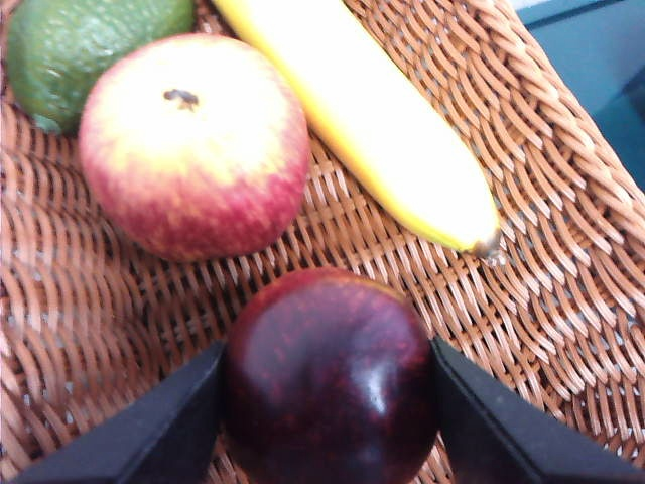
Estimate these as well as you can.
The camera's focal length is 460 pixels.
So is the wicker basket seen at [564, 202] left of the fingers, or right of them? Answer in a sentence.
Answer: To reach the wicker basket seen at [564, 202], the hand has to go right.
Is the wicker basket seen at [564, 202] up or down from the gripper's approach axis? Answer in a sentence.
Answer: In the gripper frame, the vertical direction toward the wicker basket seen at [564, 202] is up.
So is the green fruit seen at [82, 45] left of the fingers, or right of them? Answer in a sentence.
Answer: To reach the green fruit seen at [82, 45], the hand has to go left.
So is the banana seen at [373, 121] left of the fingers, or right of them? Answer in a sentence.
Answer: To reach the banana seen at [373, 121], the hand has to go right.
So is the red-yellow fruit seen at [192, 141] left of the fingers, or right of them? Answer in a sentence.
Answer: To reach the red-yellow fruit seen at [192, 141], the hand has to go left.
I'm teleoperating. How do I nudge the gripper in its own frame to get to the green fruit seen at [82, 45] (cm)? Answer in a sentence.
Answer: In the end effector's own frame, reaching the green fruit seen at [82, 45] takes a move of 8.4cm left, 7.9cm up and 6.3cm forward.
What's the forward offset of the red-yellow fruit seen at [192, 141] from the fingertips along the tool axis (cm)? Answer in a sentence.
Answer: Looking down the gripper's axis, the fingertips are behind the red-yellow fruit seen at [192, 141] by 2.1cm.
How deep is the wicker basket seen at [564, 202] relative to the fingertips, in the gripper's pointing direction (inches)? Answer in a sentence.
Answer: Along the tool axis, the wicker basket seen at [564, 202] sits beyond the tool tip by 1.7in.
